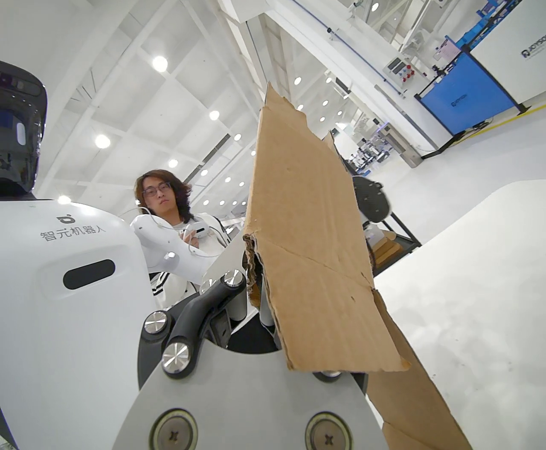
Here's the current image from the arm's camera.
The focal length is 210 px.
**The surface at [275, 70] vs the surface at [76, 106], which is nearer the lens? Reply in plain English.**
That would be the surface at [76, 106].

**Distance of the surface at [66, 251] from camera < 2 ft? (Y/N)**
Y

**How far into the scene is the surface at [144, 27], counting from the camera? Reply in plain English.**
Maybe 7.8 ft.

